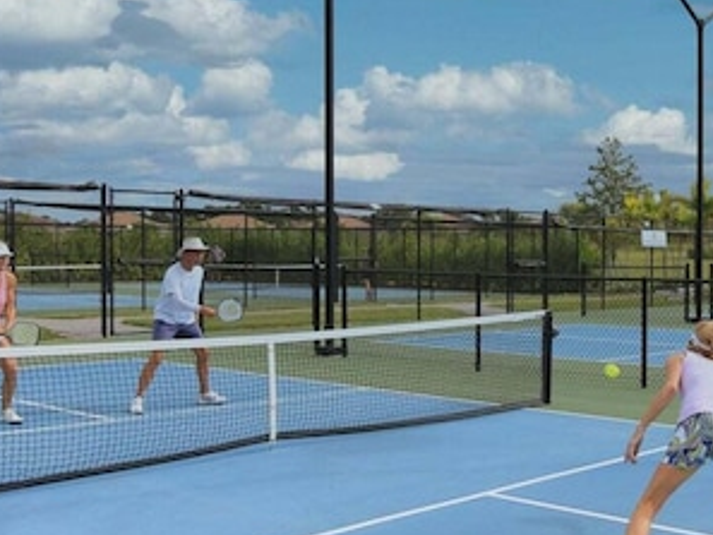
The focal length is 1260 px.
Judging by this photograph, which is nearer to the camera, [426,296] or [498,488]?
[498,488]

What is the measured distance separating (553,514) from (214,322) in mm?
16288

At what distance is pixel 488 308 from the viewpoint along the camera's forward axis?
28844 millimetres

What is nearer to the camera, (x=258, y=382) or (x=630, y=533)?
(x=630, y=533)

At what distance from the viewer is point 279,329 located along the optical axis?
2169cm

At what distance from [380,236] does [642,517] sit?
117 feet

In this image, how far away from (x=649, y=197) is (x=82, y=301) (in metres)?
38.8

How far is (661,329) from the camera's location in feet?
73.3

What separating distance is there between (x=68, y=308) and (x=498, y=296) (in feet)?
34.5

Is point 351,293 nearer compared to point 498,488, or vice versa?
point 498,488

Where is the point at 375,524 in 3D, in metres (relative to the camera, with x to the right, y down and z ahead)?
(0.11, 1.48, 7.25)

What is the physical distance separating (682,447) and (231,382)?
9288 millimetres

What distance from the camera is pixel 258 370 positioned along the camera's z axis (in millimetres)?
15919

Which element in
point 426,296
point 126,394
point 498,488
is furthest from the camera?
point 426,296

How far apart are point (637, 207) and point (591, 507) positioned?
5553 centimetres

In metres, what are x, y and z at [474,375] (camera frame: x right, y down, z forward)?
(1.40, 1.29, 14.95)

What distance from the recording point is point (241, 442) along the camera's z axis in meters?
9.96

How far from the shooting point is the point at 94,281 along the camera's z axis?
39807 mm

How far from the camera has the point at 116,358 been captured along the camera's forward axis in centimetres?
1737

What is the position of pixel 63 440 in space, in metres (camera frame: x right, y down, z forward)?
(-2.36, 1.40, 10.49)

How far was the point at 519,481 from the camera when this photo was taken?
843 cm

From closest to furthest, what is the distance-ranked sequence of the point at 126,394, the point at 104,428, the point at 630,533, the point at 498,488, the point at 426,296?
the point at 630,533 → the point at 498,488 → the point at 104,428 → the point at 126,394 → the point at 426,296

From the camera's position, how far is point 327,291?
16.4m
